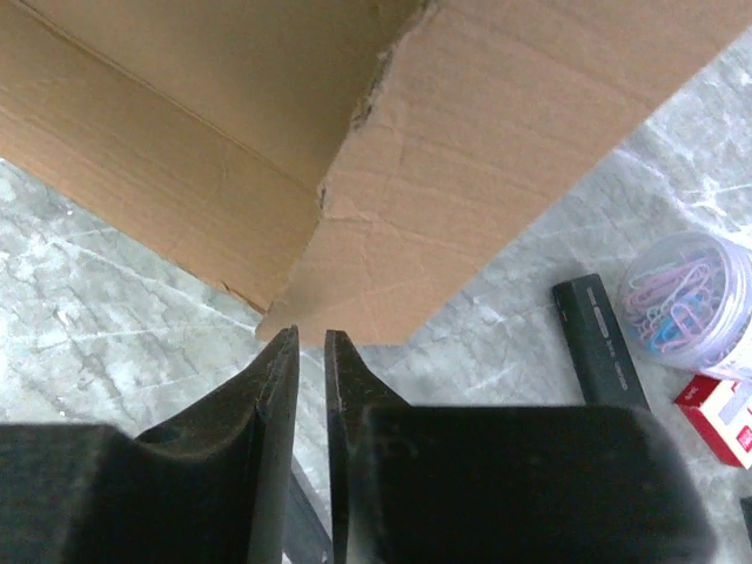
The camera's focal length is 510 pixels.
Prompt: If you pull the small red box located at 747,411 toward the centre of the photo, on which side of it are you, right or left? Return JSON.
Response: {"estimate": "left"}

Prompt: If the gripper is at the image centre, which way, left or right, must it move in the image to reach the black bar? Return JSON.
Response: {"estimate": "right"}

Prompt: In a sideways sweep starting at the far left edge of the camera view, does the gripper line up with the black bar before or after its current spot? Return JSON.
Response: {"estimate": "after"}

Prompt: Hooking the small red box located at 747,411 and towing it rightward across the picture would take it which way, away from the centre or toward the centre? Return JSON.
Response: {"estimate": "away from the centre"}

